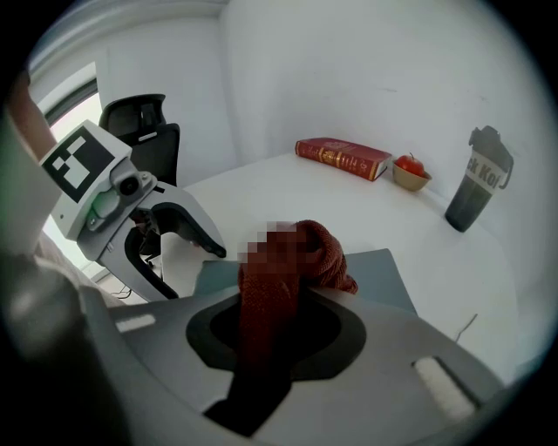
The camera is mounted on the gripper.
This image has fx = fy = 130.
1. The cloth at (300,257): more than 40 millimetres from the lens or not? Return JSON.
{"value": true}
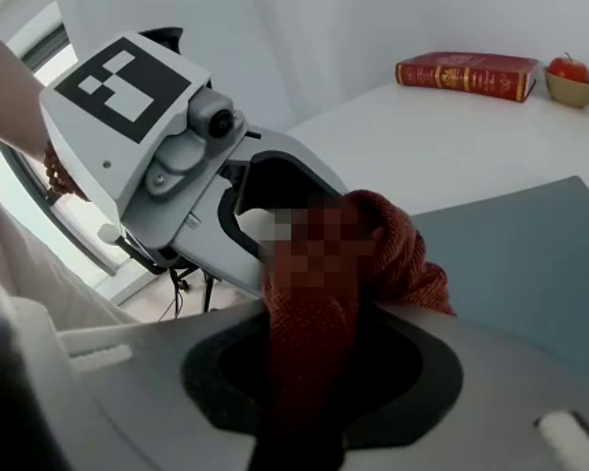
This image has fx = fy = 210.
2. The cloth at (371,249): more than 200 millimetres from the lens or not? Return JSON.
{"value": false}
